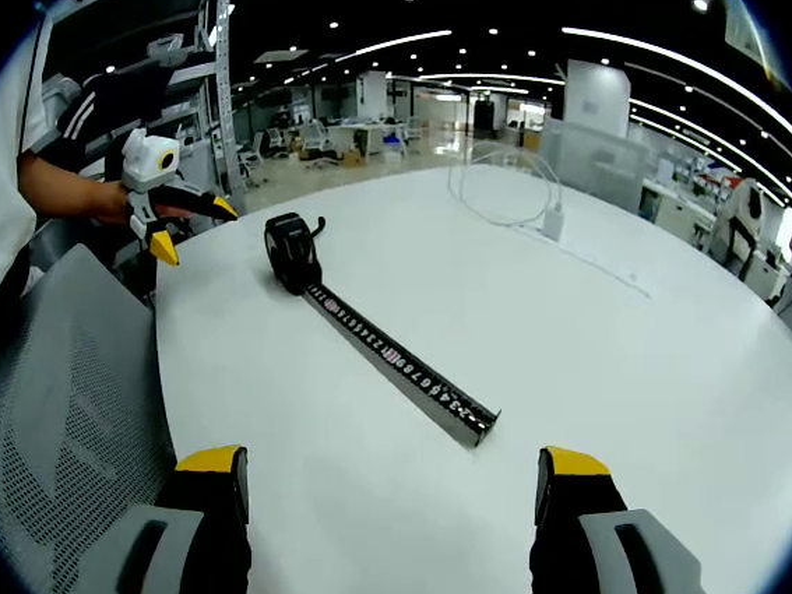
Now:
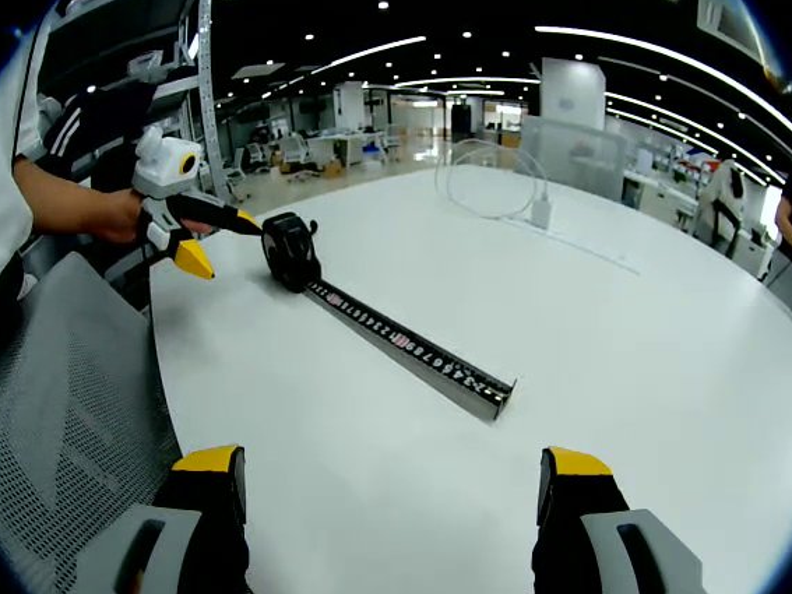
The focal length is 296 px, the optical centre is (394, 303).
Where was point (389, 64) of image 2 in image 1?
[413, 56]
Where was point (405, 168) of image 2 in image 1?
[425, 162]
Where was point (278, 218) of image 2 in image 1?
[280, 219]
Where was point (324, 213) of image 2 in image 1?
[334, 209]
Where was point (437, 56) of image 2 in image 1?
[463, 51]
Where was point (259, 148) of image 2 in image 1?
[278, 133]
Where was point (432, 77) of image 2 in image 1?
[456, 72]
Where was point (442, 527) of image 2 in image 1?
[409, 546]
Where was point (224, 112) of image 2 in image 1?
[245, 96]
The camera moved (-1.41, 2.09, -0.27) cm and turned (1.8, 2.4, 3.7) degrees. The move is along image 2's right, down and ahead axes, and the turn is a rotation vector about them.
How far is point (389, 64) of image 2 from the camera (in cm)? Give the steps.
Match in image 1: (413, 56)
Lens distortion: too large to triangulate
Depth ≈ 446.6 cm
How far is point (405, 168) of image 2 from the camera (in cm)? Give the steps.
Match in image 1: (425, 162)
Lens distortion: too large to triangulate
Depth ≈ 425.2 cm
